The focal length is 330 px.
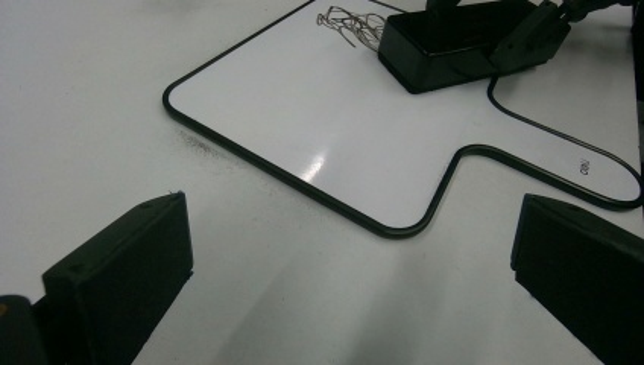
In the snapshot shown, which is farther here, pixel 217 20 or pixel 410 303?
pixel 217 20

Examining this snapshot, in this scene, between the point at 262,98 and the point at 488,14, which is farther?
the point at 488,14

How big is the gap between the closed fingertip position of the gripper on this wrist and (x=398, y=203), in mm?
52

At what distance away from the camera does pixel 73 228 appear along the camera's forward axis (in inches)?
5.52

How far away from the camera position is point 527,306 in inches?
5.31

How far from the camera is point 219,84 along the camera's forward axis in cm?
20.1

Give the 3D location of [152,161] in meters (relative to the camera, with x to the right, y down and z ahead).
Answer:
(-0.085, -0.010, 0.165)

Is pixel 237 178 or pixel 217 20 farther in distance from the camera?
pixel 217 20

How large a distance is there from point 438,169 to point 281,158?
0.082m

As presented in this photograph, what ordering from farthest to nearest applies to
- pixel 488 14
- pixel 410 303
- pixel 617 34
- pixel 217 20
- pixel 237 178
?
1. pixel 617 34
2. pixel 217 20
3. pixel 488 14
4. pixel 237 178
5. pixel 410 303

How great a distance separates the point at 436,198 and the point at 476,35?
11.5 centimetres

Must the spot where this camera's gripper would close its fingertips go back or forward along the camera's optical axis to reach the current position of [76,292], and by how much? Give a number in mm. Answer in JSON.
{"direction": "back", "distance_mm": 60}

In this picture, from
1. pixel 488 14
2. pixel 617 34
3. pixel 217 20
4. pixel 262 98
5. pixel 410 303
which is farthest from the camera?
pixel 617 34

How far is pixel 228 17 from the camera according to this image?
258mm

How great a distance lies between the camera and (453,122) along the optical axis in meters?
0.197

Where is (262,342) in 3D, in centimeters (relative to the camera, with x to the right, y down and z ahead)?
(-2.2, 5.8, 11.9)

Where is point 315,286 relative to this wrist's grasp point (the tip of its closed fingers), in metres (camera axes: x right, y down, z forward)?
(-0.012, 0.034, 0.019)

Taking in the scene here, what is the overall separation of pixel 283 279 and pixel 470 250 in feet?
0.277

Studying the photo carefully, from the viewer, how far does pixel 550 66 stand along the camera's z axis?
0.820 feet

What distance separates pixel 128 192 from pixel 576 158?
0.237 m

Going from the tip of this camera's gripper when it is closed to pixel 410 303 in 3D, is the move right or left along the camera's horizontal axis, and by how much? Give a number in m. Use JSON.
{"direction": "right", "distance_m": 0.026}

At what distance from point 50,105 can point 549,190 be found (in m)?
0.277

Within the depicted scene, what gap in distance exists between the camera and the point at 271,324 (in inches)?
4.83

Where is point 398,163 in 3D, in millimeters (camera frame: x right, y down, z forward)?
(40, -10, 173)

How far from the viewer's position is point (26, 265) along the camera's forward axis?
13.0 centimetres

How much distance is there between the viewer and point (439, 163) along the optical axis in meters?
0.175

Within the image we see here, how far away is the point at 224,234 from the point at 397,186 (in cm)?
8.5
